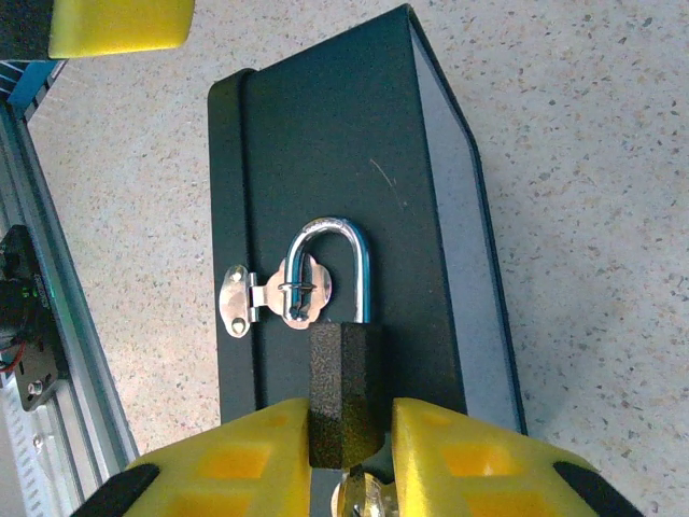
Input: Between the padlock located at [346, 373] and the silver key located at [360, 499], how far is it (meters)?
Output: Around 0.036 meters.
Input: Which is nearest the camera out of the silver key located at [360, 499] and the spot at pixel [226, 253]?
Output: The silver key located at [360, 499].
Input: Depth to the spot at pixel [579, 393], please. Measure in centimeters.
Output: Around 19.5 centimeters.
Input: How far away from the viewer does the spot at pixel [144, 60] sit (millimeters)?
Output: Around 400 millimeters.
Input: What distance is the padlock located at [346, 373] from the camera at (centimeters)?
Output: Around 8.7 centimeters.
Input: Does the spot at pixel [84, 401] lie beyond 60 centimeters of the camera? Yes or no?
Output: No.
